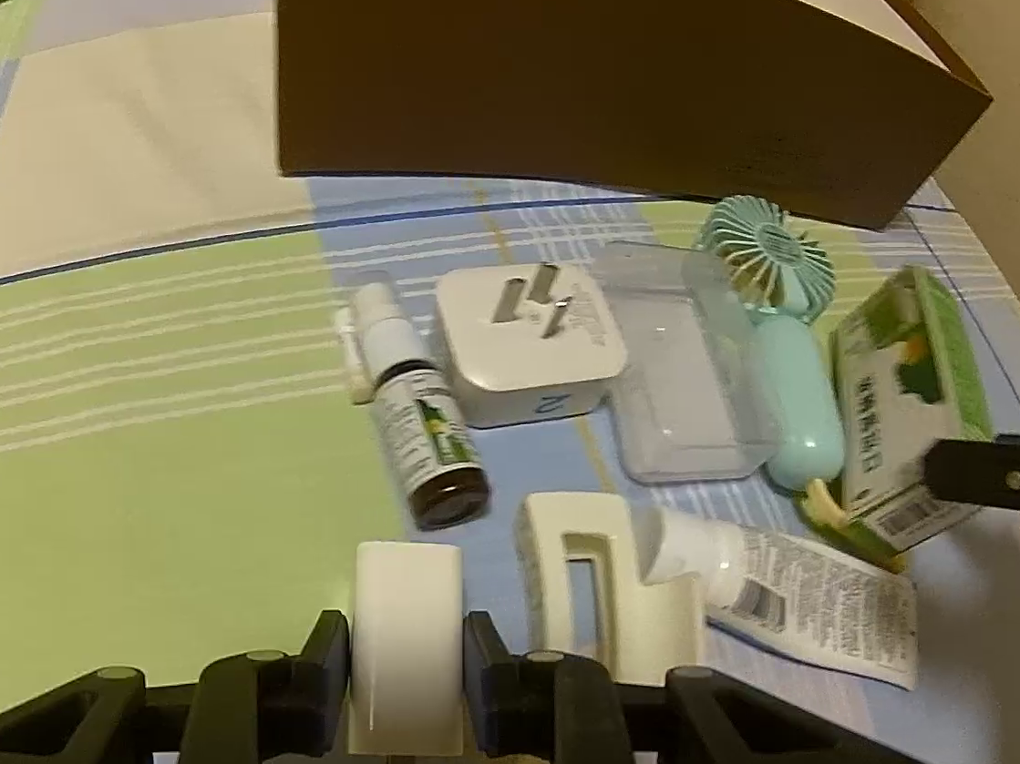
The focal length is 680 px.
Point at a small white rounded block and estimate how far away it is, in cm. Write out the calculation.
Location: (407, 612)
Endpoints: (406, 755), (411, 543)
Size in pixels = sqrt((411 - 406)**2 + (755 - 543)**2) = 212 px
Actual size ~ 4.6 cm
Depth = focal length * actual size / size in pixels = 680 * 4.6 / 212 = 14.8 cm
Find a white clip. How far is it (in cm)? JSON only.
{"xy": [608, 585], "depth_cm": 18.1}
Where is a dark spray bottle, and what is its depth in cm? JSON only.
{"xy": [426, 430], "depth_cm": 19.4}
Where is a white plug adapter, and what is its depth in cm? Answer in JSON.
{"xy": [530, 339], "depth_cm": 20.9}
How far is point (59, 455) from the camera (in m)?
0.200
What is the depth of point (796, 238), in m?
0.244
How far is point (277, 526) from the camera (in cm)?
20.1
